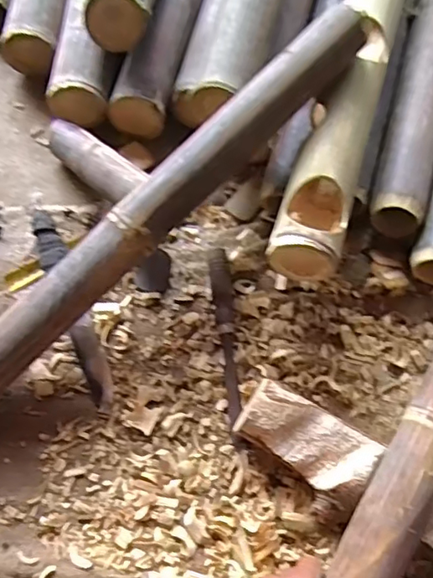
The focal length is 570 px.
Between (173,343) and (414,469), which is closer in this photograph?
(414,469)

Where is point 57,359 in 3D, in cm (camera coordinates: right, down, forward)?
(-18.3, 8.2, 64.3)

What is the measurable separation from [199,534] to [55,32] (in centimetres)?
65.4

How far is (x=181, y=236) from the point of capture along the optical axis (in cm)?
72.1

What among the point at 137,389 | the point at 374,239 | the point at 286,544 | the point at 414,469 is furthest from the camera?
the point at 374,239

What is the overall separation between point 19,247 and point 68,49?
264 mm

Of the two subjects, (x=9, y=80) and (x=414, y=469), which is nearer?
(x=414, y=469)

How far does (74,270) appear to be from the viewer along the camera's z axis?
588mm

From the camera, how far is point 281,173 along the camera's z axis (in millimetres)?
692

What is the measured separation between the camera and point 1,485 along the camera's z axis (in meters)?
0.578

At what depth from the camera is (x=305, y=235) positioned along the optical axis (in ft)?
1.924

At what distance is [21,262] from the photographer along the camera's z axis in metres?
0.699

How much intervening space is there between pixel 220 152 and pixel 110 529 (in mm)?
409

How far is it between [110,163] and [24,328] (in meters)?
0.215

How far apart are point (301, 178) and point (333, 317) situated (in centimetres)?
16.6

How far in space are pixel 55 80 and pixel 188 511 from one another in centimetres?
54.2

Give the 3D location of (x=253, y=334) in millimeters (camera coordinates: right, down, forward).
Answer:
(43, 55, 668)

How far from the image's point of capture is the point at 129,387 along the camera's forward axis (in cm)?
63.4

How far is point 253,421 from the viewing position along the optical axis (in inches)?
22.13

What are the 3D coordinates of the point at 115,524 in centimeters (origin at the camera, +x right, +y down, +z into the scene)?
(-10.5, 24.6, 56.9)

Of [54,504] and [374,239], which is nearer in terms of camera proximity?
[54,504]

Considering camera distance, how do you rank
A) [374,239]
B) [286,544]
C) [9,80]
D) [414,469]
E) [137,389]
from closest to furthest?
[414,469], [286,544], [137,389], [374,239], [9,80]

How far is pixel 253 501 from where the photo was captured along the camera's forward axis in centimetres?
58.5
